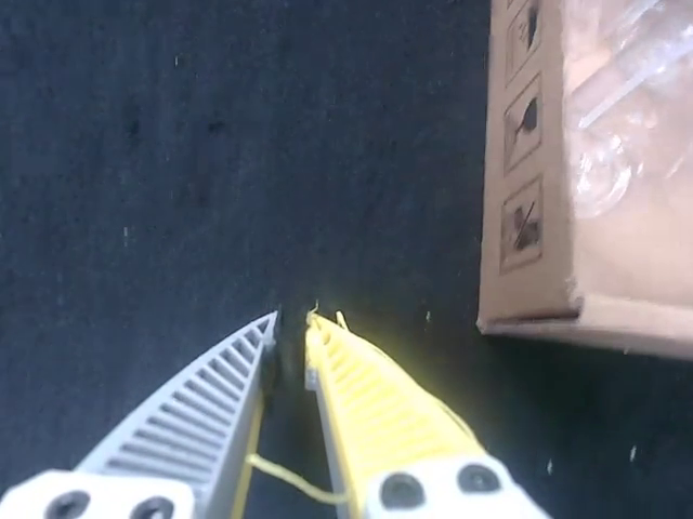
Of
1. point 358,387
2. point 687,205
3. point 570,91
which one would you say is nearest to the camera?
point 358,387

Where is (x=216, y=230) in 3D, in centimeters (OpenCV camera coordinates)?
(-3.7, -0.7, 15.4)

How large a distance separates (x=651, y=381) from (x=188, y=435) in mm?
147

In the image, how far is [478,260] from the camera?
6.37 inches

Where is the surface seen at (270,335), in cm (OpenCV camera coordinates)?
(-1.6, 2.0, 12.1)

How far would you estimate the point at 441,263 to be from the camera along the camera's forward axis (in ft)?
0.526

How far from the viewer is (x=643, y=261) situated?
172 mm

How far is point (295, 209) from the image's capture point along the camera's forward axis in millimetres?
159

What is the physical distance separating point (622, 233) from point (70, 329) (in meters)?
0.182

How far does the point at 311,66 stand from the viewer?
17.2 cm

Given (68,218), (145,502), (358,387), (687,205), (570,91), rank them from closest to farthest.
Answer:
1. (145,502)
2. (358,387)
3. (570,91)
4. (68,218)
5. (687,205)

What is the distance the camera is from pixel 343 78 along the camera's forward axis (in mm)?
173

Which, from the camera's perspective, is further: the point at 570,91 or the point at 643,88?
the point at 643,88

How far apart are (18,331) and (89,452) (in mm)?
40

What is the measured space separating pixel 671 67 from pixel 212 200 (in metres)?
0.180

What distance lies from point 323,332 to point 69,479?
62 millimetres

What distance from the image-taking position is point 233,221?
155mm

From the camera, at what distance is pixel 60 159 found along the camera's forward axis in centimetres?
15.3

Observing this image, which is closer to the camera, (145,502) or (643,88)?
(145,502)

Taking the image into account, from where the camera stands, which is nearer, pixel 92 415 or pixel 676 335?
pixel 676 335

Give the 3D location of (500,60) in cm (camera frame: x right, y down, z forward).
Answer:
(5.7, -6.6, 16.9)

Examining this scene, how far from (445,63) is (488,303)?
0.293 feet

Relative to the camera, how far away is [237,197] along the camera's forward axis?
15.7cm
